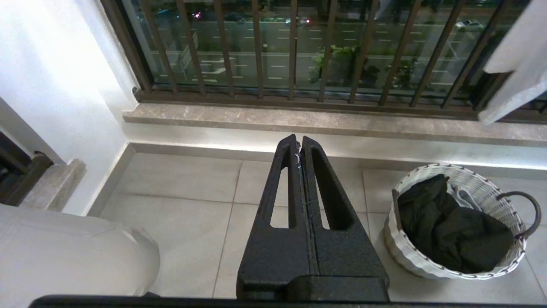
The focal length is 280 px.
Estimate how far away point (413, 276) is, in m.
1.06
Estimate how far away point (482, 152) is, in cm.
123.3
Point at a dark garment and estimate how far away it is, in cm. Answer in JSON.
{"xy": [456, 234], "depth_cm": 83.7}
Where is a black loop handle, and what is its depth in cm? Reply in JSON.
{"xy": [527, 233], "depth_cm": 80.3}
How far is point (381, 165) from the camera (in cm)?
133.5
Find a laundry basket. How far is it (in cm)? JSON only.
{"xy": [492, 201], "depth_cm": 91.2}
